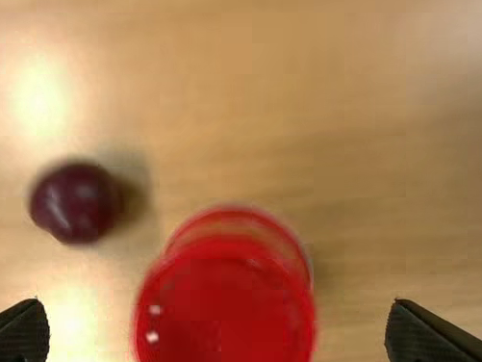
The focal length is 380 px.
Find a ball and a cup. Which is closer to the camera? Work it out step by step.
Ball: pixel (74, 201), depth: about 20.6 cm
Cup: pixel (226, 321), depth: about 11.8 cm
Comparison: 11.8 < 20.6
Answer: cup
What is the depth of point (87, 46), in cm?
26.1
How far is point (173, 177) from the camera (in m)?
0.24
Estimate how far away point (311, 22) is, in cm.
24.8
